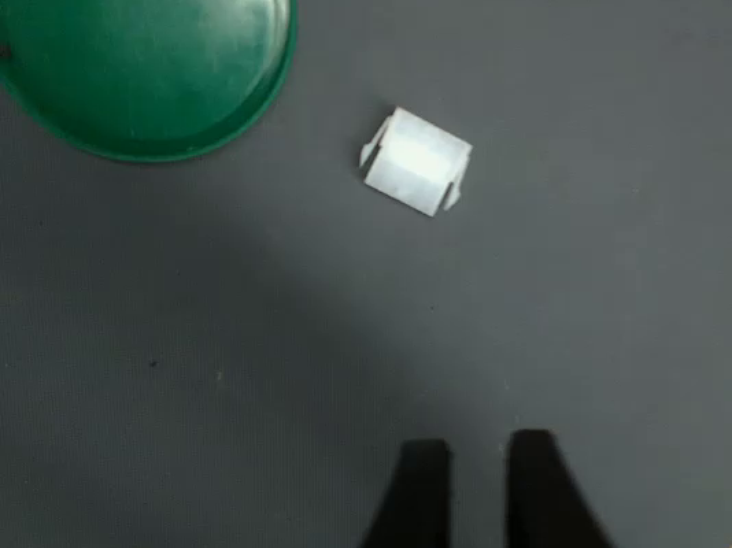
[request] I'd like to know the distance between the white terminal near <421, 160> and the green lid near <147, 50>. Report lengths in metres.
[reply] ~0.08 metres
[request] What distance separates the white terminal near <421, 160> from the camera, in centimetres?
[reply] ~24 centimetres
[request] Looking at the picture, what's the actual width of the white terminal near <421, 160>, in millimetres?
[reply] ~30 millimetres
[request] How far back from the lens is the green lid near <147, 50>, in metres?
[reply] ~0.24 metres
